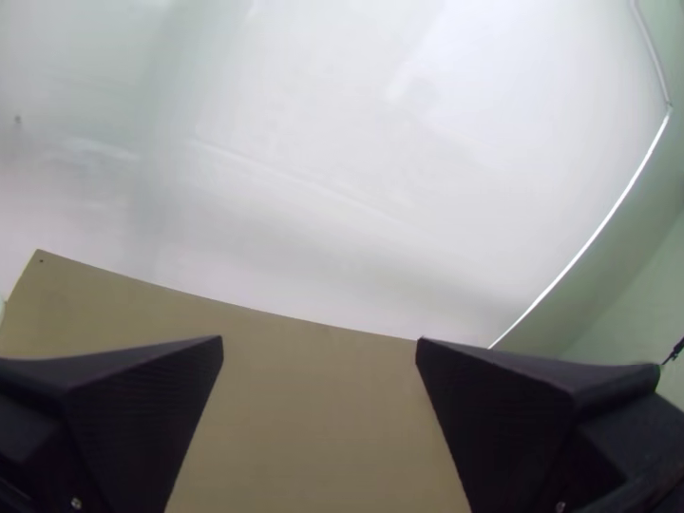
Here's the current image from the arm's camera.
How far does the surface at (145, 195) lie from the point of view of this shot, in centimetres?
52.7
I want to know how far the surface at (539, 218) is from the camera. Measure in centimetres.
84.2
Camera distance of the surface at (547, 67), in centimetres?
54.9
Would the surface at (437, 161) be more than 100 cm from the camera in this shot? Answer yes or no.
no
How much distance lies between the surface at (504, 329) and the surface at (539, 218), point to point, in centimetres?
53.1
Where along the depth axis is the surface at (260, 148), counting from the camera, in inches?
21.3
